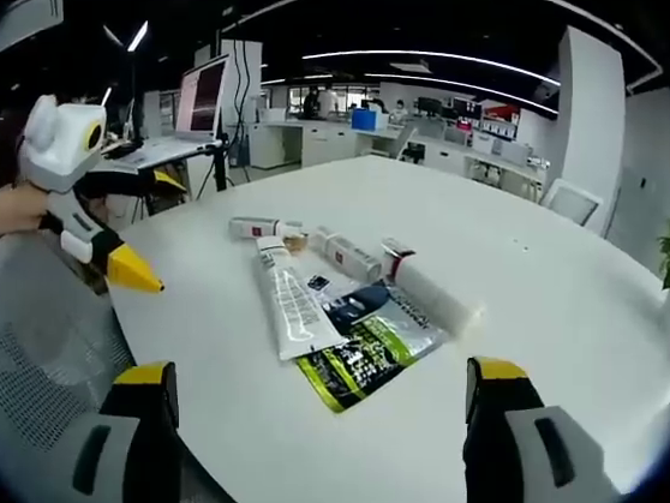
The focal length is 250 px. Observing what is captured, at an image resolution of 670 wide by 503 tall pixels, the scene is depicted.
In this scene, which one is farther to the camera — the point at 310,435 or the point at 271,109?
the point at 271,109

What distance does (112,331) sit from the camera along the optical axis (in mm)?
196

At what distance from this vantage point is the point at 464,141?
336.8 centimetres

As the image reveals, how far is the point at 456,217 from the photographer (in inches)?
21.10

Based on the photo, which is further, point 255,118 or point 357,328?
point 255,118

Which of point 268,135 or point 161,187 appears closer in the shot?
point 161,187

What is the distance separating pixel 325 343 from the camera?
0.222 meters

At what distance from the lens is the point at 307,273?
32.5 centimetres

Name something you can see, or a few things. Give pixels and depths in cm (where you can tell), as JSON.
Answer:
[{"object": "sachet", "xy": [365, 359], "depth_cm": 21.5}, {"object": "white table", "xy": [563, 312]}, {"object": "tubes", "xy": [286, 312], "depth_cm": 24.0}]

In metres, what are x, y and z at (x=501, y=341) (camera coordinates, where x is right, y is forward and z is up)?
(0.192, 0.232, -0.103)

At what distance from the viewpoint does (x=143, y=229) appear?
0.405 m

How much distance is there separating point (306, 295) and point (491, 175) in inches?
186.98

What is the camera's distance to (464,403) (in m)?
0.172

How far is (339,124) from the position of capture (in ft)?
10.094

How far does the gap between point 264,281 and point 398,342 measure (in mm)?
161

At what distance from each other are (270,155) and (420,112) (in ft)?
10.206

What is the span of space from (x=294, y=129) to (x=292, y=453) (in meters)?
3.965

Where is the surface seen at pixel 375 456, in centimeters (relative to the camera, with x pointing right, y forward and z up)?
(3.2, 13.7, -14.9)
